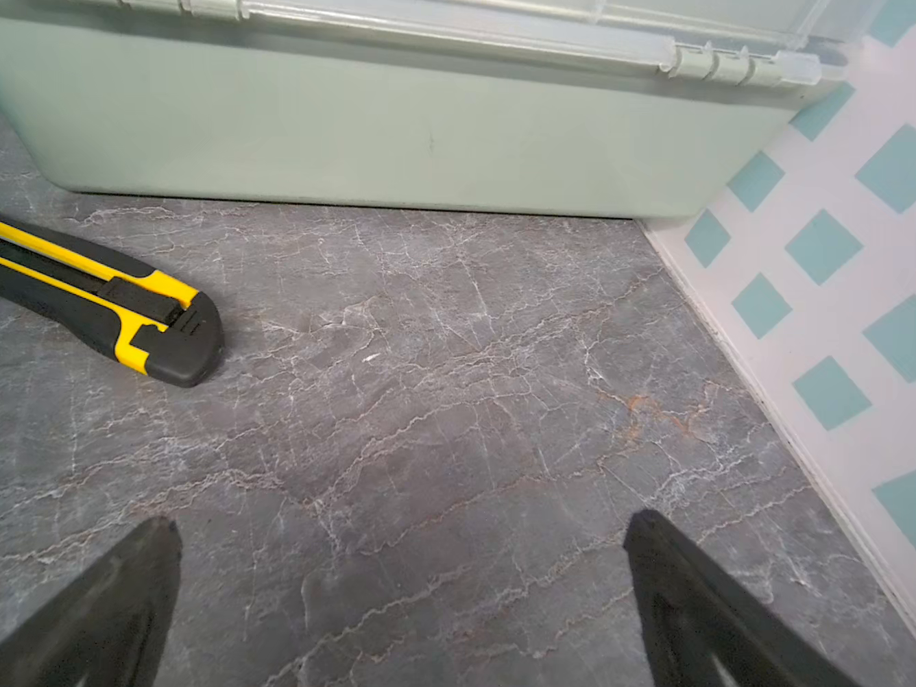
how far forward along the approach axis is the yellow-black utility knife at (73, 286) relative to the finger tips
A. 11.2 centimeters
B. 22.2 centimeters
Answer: A
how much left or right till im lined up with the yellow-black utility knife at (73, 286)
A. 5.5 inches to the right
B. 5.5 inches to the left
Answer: B
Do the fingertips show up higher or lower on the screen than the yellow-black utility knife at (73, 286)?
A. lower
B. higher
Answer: A
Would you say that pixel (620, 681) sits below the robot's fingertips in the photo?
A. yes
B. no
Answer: A
